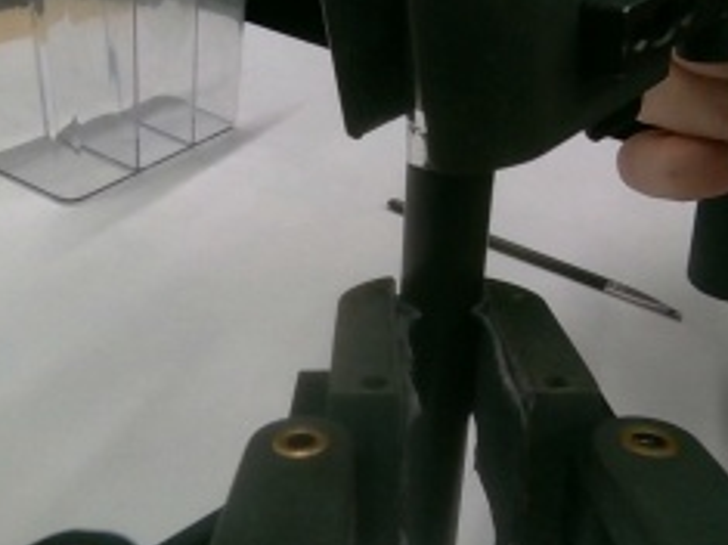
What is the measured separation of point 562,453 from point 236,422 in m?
0.165

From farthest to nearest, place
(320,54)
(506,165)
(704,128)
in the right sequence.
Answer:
1. (320,54)
2. (704,128)
3. (506,165)

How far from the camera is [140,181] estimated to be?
0.325 metres

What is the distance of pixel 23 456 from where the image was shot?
0.625 feet

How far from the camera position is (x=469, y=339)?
8.5 cm

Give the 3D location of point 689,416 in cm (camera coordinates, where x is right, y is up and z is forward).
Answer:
(12.6, -5.6, 25.6)

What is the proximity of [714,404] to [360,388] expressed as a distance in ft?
0.809

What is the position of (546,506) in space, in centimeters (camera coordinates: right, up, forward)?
(1.8, -2.3, 6.4)

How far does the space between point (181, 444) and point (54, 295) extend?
0.085 m

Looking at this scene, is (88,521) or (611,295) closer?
(88,521)

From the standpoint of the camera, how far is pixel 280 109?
422 millimetres

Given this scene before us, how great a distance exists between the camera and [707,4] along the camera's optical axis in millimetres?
86

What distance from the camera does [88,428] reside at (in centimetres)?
20.2

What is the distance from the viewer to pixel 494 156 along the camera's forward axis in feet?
0.258

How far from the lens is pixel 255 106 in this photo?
421 millimetres

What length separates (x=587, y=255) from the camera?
1.121 ft

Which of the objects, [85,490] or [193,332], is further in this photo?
[193,332]

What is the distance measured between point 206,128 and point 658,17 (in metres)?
0.310

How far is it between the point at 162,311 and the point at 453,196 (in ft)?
0.616

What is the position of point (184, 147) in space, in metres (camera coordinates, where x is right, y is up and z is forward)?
(-0.093, 0.065, 0.351)

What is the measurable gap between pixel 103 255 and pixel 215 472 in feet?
0.384

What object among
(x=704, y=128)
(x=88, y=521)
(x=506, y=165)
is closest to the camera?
(x=506, y=165)

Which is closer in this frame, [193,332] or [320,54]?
[193,332]
